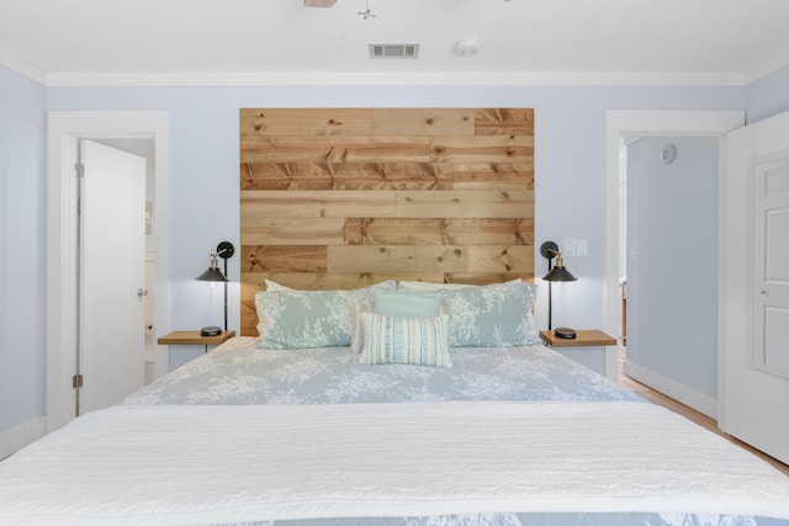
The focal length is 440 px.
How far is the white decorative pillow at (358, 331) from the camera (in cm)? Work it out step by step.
Endpoints: (362, 303), (358, 353)
Real size ≈ 26.1 cm
Apparent size = √((362 − 358)² + (353 − 303)²) = 50 px
Depth = focal length × real size ÷ apparent size = 440 × 26.1 ÷ 50 = 229.7 cm
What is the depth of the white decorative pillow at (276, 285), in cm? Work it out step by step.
Endpoints: (263, 280), (294, 290)
Real size ≈ 19.7 cm
Apparent size = √((294 − 263)² + (290 − 280)²) = 33 px
Depth = focal length × real size ÷ apparent size = 440 × 19.7 ÷ 33 = 262.7 cm
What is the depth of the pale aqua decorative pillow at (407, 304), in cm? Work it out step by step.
Endpoints: (372, 304), (442, 304)
Real size ≈ 35.6 cm
Apparent size = 442 − 372 = 70 px
Depth = focal length × real size ÷ apparent size = 440 × 35.6 ÷ 70 = 223.8 cm
